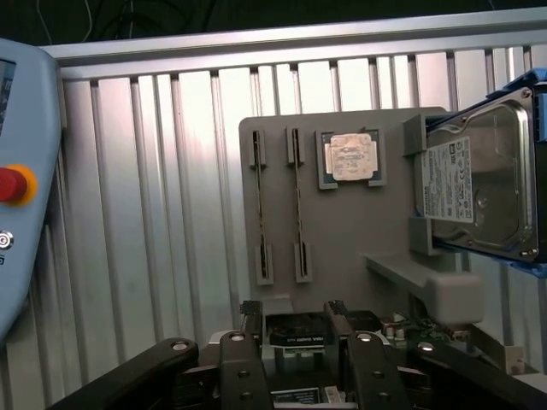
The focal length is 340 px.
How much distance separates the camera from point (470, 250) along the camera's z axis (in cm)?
25.2

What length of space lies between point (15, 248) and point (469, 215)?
1.231 feet

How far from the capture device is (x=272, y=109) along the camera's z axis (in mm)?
336

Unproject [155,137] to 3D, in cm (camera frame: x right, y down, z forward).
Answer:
(-11.7, -7.1, 33.5)

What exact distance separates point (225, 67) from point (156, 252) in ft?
0.65

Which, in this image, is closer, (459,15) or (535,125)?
(535,125)

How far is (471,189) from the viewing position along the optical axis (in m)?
0.24

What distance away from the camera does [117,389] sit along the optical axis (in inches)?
3.10

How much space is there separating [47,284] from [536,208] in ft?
1.35

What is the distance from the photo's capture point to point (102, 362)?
0.34 m

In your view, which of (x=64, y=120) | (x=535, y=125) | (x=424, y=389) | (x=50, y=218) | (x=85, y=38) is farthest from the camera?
(x=85, y=38)

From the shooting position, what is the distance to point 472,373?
0.09 metres

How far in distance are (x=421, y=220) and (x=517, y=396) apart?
0.24 meters

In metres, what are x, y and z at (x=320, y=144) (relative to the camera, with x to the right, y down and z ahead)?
(0.046, -0.061, 0.318)

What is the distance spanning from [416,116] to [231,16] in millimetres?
1023

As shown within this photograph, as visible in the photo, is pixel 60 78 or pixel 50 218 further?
pixel 50 218

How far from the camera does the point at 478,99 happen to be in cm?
33.9

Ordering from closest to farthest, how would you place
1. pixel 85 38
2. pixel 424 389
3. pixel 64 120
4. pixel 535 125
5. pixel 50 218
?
1. pixel 424 389
2. pixel 535 125
3. pixel 64 120
4. pixel 50 218
5. pixel 85 38

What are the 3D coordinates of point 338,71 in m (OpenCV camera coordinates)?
(0.067, -0.139, 0.337)

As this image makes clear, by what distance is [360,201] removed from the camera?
1.085 ft

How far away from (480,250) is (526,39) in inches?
9.95

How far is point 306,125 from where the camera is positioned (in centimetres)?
32.9
